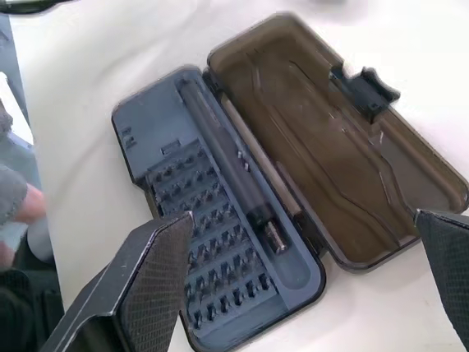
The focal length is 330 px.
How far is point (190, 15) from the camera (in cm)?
33.0
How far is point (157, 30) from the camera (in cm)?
33.2
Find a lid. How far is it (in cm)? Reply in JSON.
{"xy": [360, 170], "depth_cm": 20.3}
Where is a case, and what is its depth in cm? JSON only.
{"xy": [291, 159], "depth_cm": 21.8}
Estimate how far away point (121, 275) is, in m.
0.062
